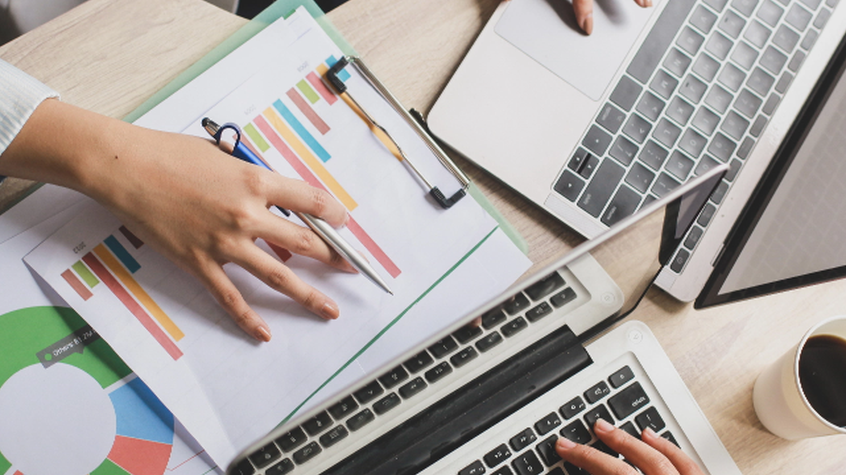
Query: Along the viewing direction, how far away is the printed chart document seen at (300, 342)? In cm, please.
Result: 46.8 centimetres
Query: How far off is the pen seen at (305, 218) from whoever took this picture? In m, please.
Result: 0.471 metres
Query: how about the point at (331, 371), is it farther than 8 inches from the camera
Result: Yep
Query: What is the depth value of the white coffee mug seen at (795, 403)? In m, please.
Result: 0.463 metres
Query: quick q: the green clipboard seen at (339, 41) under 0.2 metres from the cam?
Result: Nope
